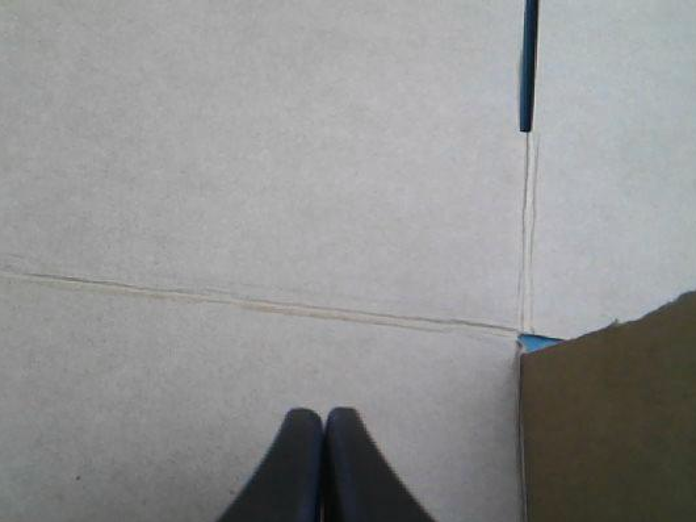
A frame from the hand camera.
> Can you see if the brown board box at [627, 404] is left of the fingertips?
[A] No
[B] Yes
[A] No
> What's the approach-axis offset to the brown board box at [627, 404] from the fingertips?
21 mm
